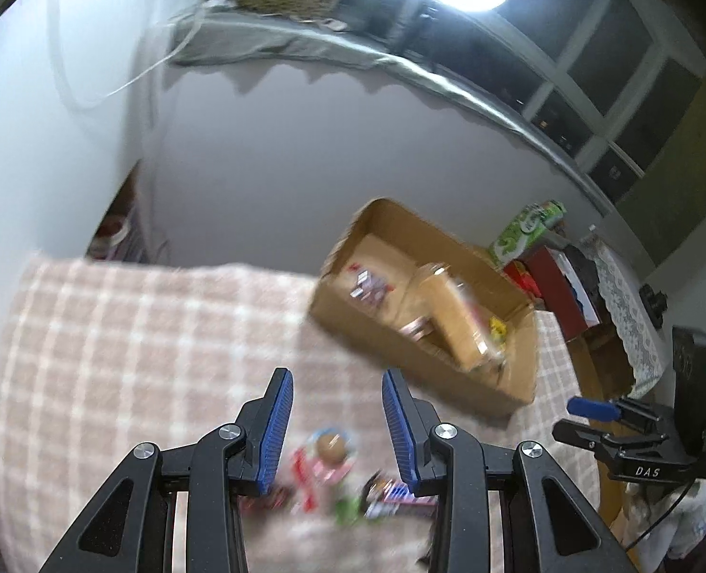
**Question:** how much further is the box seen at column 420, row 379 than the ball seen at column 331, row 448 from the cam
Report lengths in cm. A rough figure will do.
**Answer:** Around 8 cm.

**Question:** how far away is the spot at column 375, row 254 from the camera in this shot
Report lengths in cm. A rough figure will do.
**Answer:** Around 37 cm.

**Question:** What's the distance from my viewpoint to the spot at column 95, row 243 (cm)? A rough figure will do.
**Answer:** Around 46 cm.

